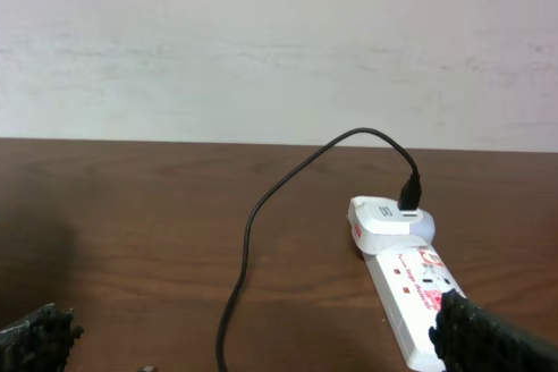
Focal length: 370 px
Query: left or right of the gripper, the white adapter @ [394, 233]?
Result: To center on the white adapter, the arm must translate right.
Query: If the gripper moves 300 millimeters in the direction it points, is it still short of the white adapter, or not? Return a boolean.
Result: False
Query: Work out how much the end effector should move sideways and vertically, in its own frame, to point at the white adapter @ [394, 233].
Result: In the gripper frame, pointing the fingers straight at the white adapter @ [394, 233] calls for a shift of 133 millimeters right and 89 millimeters down.
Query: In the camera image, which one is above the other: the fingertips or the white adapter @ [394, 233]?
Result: In the camera image, the white adapter @ [394, 233] is above the fingertips.
